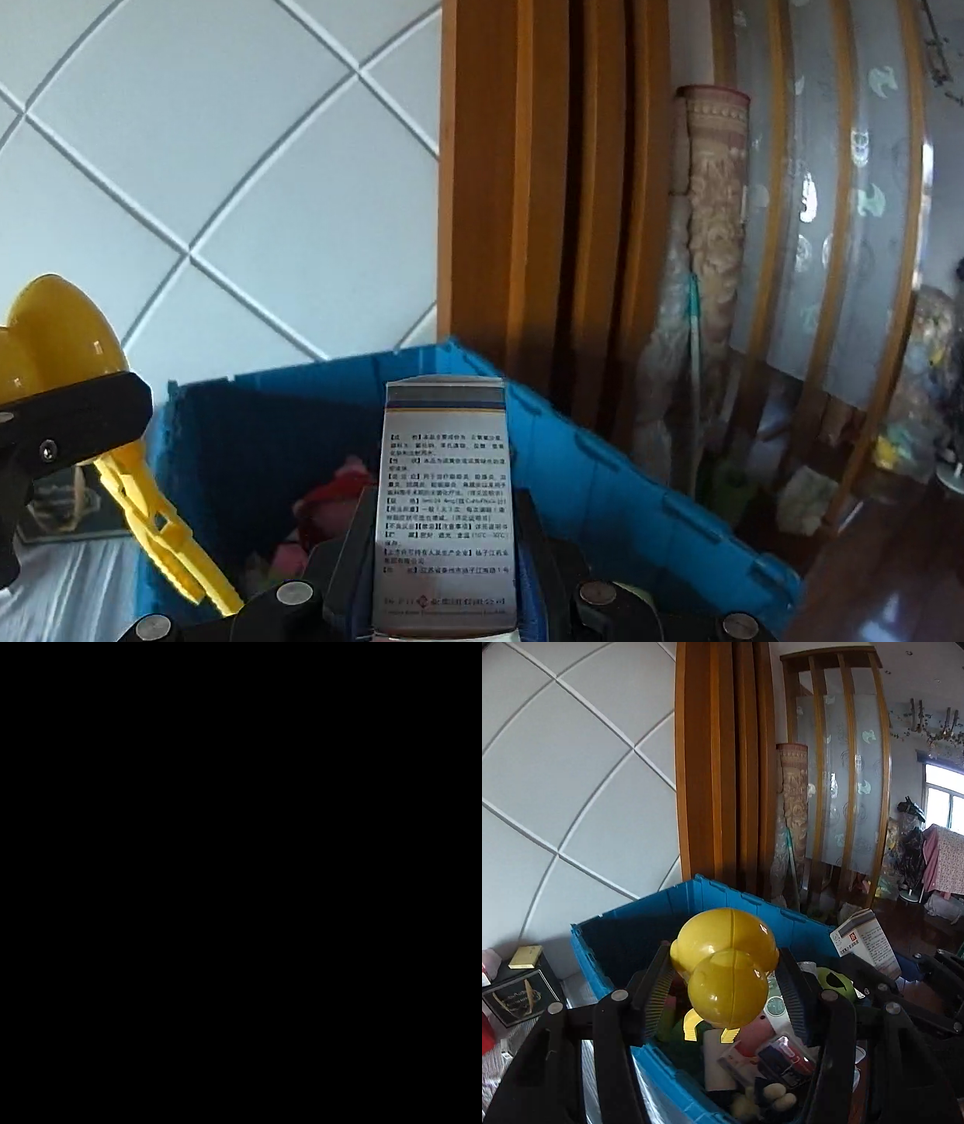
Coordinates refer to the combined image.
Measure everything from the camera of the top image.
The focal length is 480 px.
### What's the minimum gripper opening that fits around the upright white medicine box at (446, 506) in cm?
2.9 cm

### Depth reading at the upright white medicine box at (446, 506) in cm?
It's roughly 10.1 cm from the lens.

